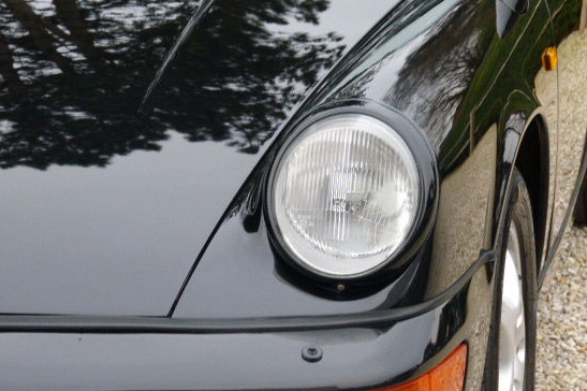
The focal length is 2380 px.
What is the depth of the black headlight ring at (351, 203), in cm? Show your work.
Endpoints: (352, 104), (352, 281)
True size ≈ 23.2 cm
Size in the image = 281 - 104 = 177 px
Distance from the camera = focal length * true size / size in the image = 2380 * 23.2 / 177 = 312.0 cm
